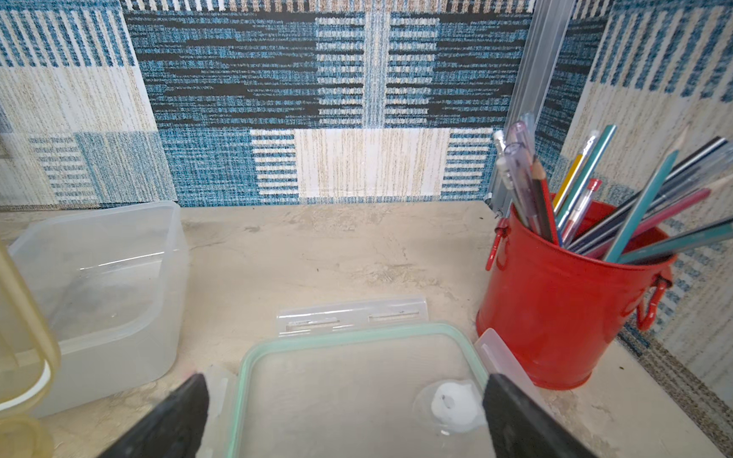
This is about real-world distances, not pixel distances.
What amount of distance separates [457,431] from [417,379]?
0.04m

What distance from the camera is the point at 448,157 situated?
1.663 ft

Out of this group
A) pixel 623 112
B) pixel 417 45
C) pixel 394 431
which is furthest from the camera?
pixel 417 45

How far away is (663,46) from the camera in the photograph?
283 millimetres

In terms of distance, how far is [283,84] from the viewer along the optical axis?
42.7 centimetres

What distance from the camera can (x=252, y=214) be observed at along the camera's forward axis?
436 millimetres

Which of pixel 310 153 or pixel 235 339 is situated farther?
pixel 310 153

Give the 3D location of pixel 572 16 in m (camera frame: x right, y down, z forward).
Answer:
(0.261, -0.252, 0.385)

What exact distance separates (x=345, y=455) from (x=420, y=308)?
134 mm

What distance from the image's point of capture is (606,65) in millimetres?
340

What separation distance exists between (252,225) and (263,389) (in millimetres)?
246

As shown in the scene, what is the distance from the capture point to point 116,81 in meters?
0.39

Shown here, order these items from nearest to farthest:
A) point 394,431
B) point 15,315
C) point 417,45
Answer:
point 15,315 < point 394,431 < point 417,45

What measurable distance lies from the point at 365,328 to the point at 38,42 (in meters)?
0.56

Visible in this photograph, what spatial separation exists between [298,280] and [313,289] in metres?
0.02

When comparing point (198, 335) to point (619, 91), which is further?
point (619, 91)

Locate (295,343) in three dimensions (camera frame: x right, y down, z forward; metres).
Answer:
(-0.065, 0.096, 0.252)

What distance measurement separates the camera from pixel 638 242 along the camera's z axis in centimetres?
22.1

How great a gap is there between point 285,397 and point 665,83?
423 millimetres

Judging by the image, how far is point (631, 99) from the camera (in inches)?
12.36

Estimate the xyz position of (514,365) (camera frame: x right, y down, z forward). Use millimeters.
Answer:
(111, 97, 223)

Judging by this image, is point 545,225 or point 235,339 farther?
point 235,339

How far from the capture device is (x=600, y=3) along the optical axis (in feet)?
1.14
